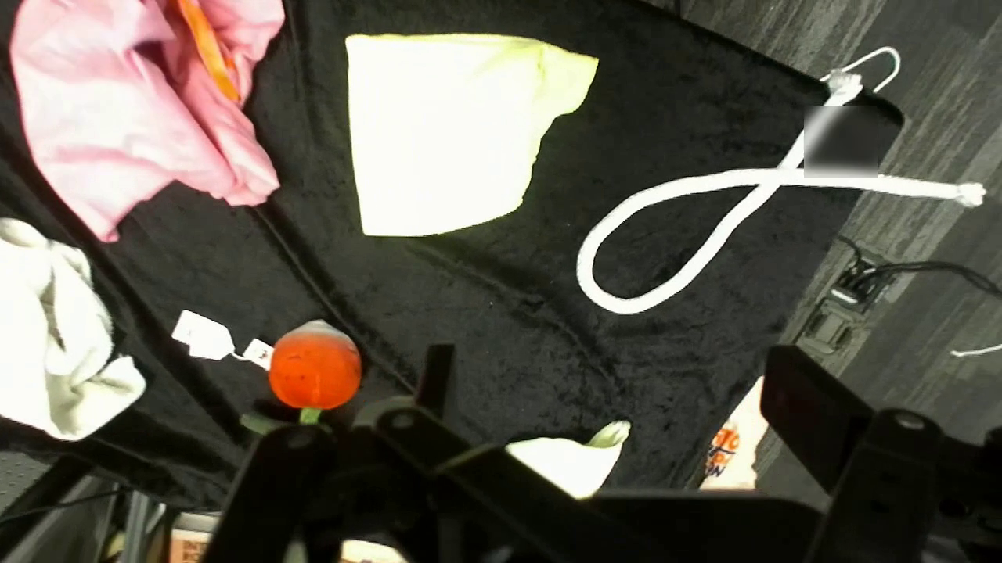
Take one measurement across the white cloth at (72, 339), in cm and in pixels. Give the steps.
Physical span ≈ 16.5 cm
Endpoints: (72, 248), (72, 439)
Span in the image = 439 - 248 = 191 px
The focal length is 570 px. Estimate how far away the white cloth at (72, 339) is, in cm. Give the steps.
Distance = focal length × physical span / span in the image = 570 × 16.5 / 191 = 49.2 cm
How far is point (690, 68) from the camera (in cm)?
47.5
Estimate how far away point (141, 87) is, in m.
0.399
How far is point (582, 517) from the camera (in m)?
0.081
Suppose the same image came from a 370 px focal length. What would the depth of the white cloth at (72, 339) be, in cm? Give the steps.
Distance = focal length × physical span / span in the image = 370 × 16.5 / 191 = 32.0 cm
